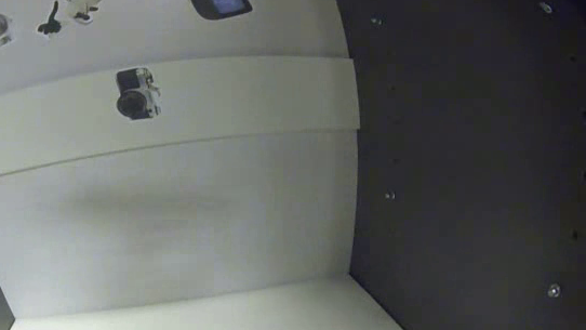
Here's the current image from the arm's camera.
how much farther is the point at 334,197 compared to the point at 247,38 0.049m
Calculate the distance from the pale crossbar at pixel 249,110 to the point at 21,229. 0.217m
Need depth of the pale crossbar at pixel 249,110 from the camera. 0.276m
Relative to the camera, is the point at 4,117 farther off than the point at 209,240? no
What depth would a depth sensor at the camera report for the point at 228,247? 0.293m
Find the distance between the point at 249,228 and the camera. 0.296m
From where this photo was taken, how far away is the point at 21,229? 0.221m
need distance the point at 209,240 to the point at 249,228 0.036m
